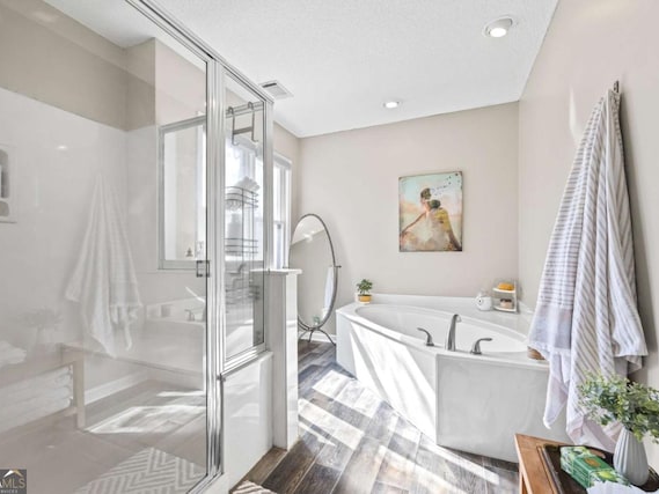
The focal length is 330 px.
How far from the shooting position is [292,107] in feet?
10.9

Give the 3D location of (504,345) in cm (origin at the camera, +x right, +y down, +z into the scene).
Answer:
(144, 81, 275)

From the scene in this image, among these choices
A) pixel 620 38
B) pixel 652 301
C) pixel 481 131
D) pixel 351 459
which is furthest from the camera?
pixel 481 131

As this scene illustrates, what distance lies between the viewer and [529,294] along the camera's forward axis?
2.80 m

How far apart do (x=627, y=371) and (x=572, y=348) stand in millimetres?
178

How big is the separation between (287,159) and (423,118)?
5.28 feet

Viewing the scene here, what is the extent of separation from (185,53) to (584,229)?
186cm

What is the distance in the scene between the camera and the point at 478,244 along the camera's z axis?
11.2ft

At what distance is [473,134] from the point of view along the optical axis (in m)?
3.43

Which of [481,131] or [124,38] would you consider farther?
[481,131]

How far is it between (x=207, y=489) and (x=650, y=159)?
2171mm

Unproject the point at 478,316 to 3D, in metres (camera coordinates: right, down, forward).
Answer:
(1.44, 0.67, 3.21)

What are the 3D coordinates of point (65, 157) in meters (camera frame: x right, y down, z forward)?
(-0.98, -0.33, 1.21)

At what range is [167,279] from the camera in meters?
1.51

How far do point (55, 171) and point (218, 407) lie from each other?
1223 mm

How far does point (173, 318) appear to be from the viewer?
5.04ft

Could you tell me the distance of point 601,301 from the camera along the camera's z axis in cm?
117

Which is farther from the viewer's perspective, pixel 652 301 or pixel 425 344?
pixel 425 344

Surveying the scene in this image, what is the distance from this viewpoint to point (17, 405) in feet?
3.53

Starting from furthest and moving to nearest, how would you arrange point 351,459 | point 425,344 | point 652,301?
point 425,344 → point 351,459 → point 652,301

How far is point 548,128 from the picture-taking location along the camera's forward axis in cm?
225

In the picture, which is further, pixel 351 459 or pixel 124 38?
pixel 351 459

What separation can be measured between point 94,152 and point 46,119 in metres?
0.17
